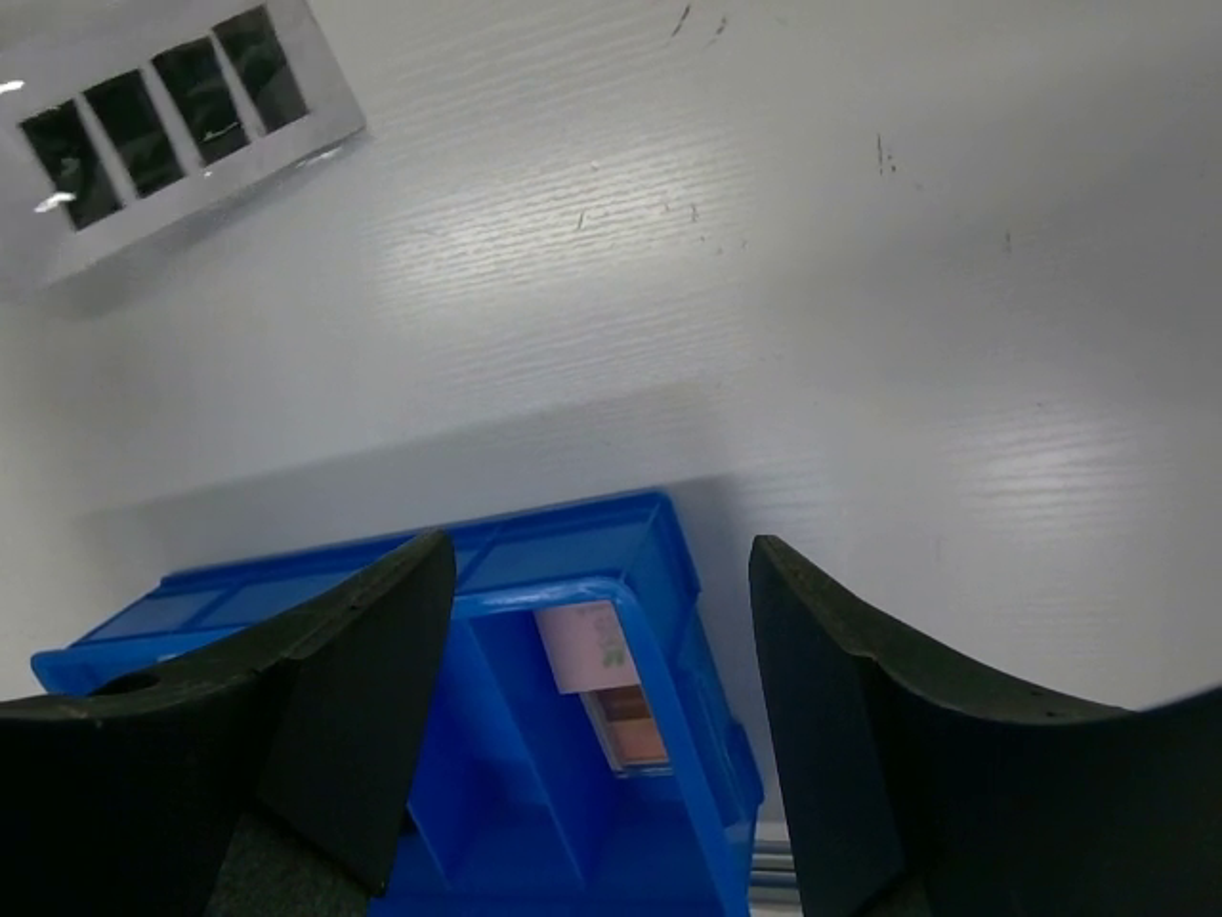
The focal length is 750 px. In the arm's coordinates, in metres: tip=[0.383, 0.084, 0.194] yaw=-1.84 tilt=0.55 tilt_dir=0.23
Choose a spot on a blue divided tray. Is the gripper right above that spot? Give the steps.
Blue divided tray: pixel (575, 541)
Where the gripper would land: (740, 341)
Offset right in the picture ≈ -0.059 m
Offset up in the picture ≈ -0.082 m
Picture right, in the arm's axes = (cos(yaw), sin(yaw)) = (cos(-1.84), sin(-1.84)) = (-0.266, -0.964)
Picture up, in the arm's axes = (-sin(yaw), cos(yaw)) = (0.964, -0.266)
Move = offset right · picture right + offset up · picture up = -0.059 · (-0.266, -0.964) + (-0.082) · (0.964, -0.266) = (-0.063, 0.079) m
New position = tip + move = (0.383, 0.084) + (-0.063, 0.079) = (0.320, 0.163) m
Length of the move = √((-0.063)² + 0.079²) = 0.101 m
Lined up (within 0.02 m)? 0.101 ≥ 0.02, so no
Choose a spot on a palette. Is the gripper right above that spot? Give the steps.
Palette: pixel (174, 106)
Where the gripper would land: (740, 341)
Offset right in the picture ≈ -0.255 m
Offset up in the picture ≈ 0.093 m
Picture right, in the arm's axes = (cos(yaw), sin(yaw)) = (cos(-1.84), sin(-1.84)) = (-0.266, -0.964)
Picture up, in the arm's axes = (-sin(yaw), cos(yaw)) = (0.964, -0.266)
Move = offset right · picture right + offset up · picture up = -0.255 · (-0.266, -0.964) + 0.093 · (0.964, -0.266) = (0.157, 0.221) m
New position = tip + move = (0.383, 0.084) + (0.157, 0.221) = (0.540, 0.305) m
Length of the move = √(0.157² + 0.221²) = 0.271 m
Lined up (within 0.02 m)? 0.271 ≥ 0.02, so no
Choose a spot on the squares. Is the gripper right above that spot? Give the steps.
Squares: pixel (615, 681)
Where the gripper would land: (740, 341)
Offset right in the picture ≈ -0.048 m
Offset up in the picture ≈ -0.164 m
Picture right, in the arm's axes = (cos(yaw), sin(yaw)) = (cos(-1.84), sin(-1.84)) = (-0.266, -0.964)
Picture up, in the arm's axes = (-sin(yaw), cos(yaw)) = (0.964, -0.266)
Move = offset right · picture right + offset up · picture up = -0.048 · (-0.266, -0.964) + (-0.164) · (0.964, -0.266) = (-0.145, 0.090) m
New position = tip + move = (0.383, 0.084) + (-0.145, 0.090) = (0.238, 0.174) m
Length of the move = √((-0.145)² + 0.090²) = 0.171 m
Lined up (within 0.02 m)? 0.171 ≥ 0.02, so no
